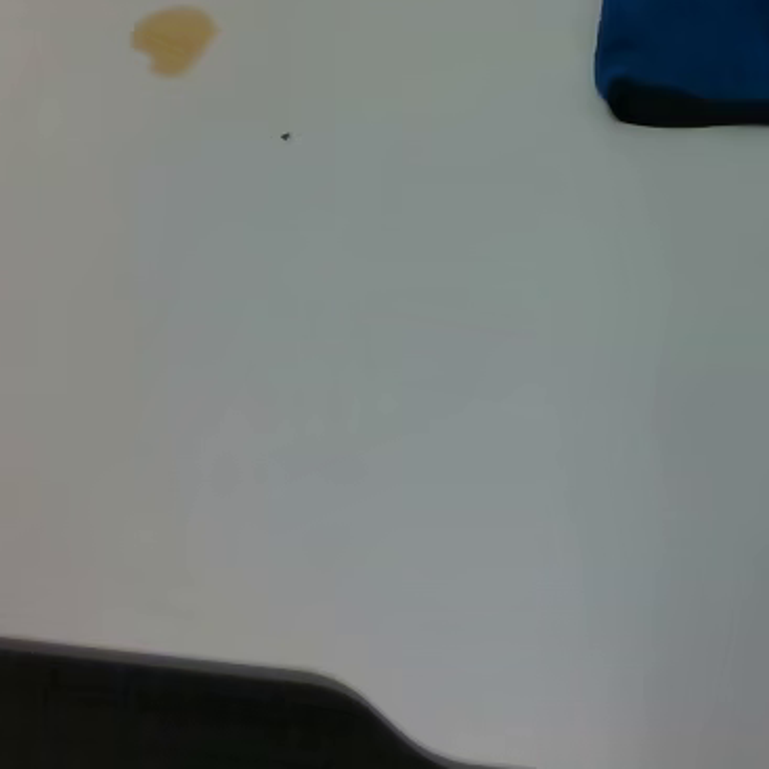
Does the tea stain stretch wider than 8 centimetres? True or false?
False.
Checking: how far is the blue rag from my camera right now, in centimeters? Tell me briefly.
It's about 62 centimetres away.
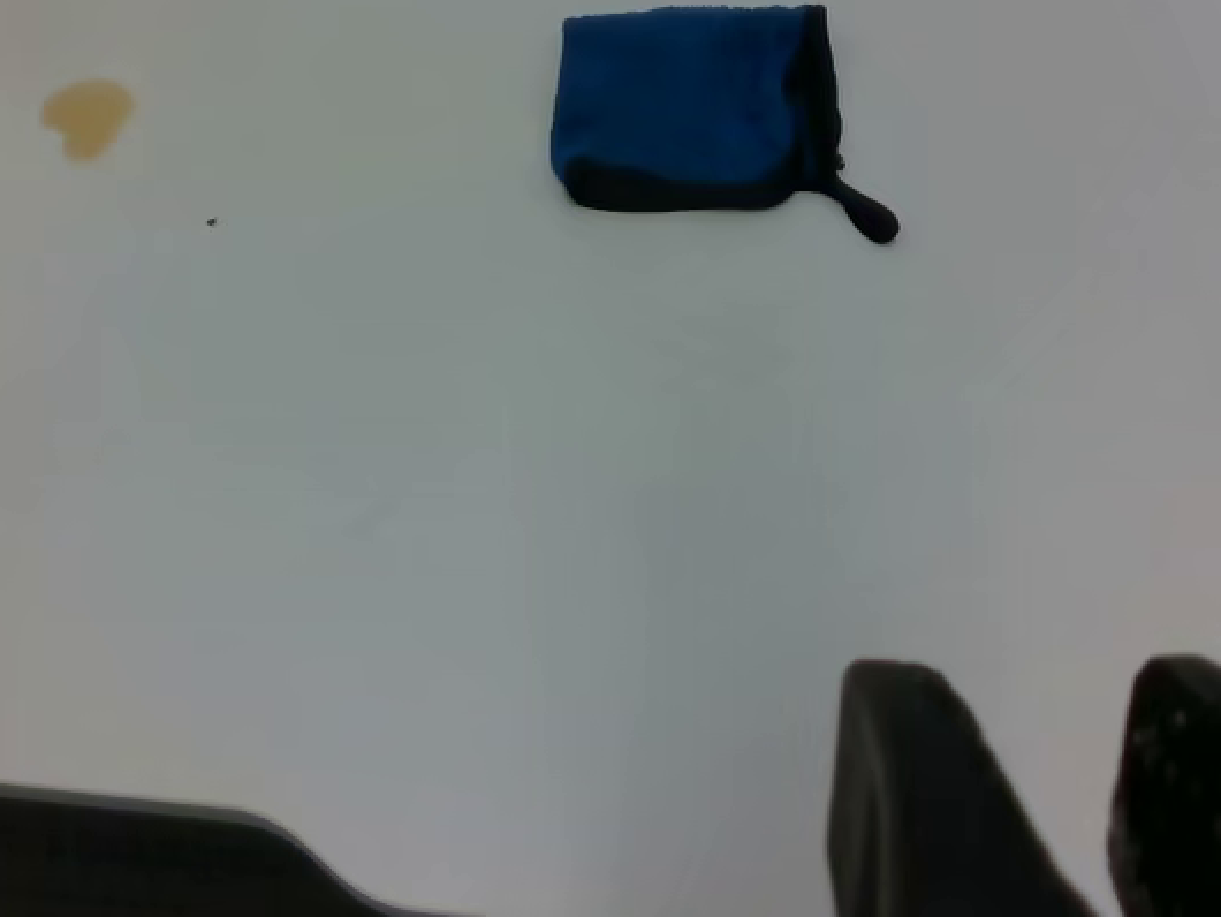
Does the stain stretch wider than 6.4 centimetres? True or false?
False.
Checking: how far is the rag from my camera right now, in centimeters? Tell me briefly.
It's about 62 centimetres away.
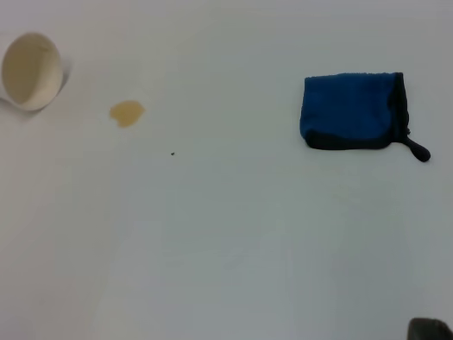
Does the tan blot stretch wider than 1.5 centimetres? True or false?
True.
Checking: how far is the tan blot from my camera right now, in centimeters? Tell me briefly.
It's about 64 centimetres away.
